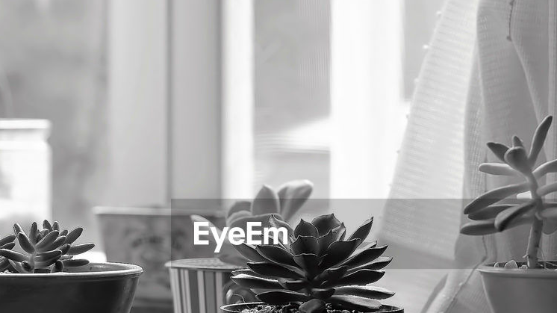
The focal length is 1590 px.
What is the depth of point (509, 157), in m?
0.687
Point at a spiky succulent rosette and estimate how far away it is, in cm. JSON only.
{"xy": [316, 267], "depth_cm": 76.0}
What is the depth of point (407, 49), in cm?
116.3
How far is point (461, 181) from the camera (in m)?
0.925
